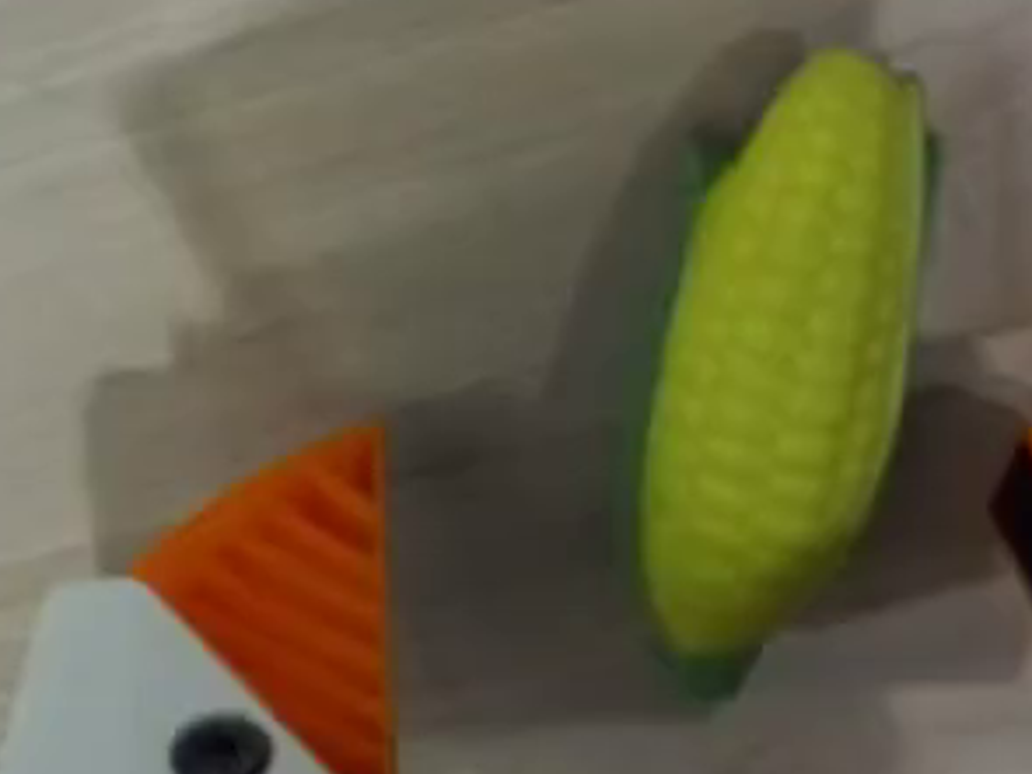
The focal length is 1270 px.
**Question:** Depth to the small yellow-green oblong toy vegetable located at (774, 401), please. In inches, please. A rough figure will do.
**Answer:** 6 in

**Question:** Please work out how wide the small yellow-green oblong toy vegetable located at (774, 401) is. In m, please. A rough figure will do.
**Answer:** 0.03 m

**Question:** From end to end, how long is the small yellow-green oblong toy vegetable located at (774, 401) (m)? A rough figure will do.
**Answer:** 0.09 m

